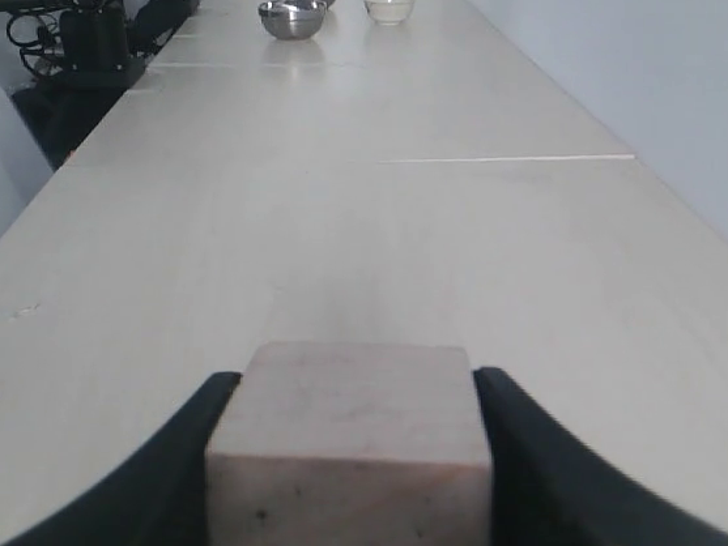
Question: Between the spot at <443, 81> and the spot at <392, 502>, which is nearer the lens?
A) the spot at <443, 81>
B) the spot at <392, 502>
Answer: B

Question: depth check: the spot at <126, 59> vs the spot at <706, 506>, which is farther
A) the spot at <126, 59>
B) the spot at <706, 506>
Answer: A

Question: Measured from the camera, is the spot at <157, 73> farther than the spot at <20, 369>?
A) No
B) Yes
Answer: B

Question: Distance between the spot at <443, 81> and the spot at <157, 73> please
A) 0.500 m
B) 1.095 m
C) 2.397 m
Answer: A

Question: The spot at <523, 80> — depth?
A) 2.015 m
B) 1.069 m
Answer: B

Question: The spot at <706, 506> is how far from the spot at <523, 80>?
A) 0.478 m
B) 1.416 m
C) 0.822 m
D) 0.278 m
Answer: C

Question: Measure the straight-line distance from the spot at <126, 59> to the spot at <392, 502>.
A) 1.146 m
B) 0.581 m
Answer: A

